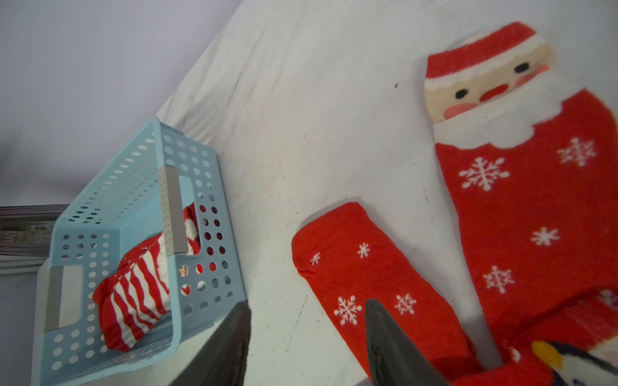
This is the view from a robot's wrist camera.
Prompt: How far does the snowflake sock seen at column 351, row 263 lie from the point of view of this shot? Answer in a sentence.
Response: The depth of the snowflake sock seen at column 351, row 263 is 18.4cm.

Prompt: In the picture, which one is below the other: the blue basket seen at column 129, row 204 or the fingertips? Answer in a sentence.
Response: The fingertips appear below the blue basket seen at column 129, row 204 in the picture.

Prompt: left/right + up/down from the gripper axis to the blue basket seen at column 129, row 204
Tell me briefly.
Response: Go 28.6cm to the left and 9.0cm down.

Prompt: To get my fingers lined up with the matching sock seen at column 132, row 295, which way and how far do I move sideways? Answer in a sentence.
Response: The lateral shift required before the jaws line up with the matching sock seen at column 132, row 295 is 22.9cm to the left.

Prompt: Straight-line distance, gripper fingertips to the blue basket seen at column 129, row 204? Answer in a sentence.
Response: The blue basket seen at column 129, row 204 lies roughly 38.4cm from the fingertips.

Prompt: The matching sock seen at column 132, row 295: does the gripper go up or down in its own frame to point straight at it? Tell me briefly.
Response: Shift down.

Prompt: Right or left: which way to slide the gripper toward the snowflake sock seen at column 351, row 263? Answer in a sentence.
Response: With respect to the fingers, the snowflake sock seen at column 351, row 263 is located on the right.

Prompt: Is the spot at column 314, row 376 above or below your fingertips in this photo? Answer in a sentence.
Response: The spot at column 314, row 376 appears below the fingertips in the photo.

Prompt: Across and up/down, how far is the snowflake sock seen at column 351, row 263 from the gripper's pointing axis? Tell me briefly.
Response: Shift 3.8cm to the right and 4.6cm down.

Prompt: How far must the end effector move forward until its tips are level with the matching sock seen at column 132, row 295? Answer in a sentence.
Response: Depth-wise, along the approach, the matching sock seen at column 132, row 295 lies in front of the fingers by 13.3cm.

